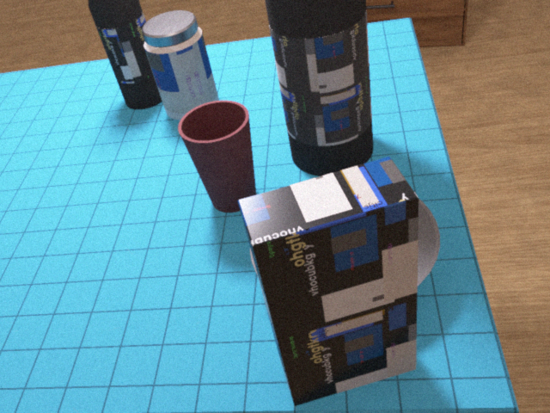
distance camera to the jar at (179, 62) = 65.7 cm
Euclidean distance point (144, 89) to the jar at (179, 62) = 10.1 cm
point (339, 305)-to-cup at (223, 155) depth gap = 16.7 cm
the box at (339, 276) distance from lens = 33.8 cm
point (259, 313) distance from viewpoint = 48.5 cm
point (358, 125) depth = 56.7 cm
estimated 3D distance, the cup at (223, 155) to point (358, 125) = 14.0 cm
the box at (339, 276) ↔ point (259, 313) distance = 16.3 cm
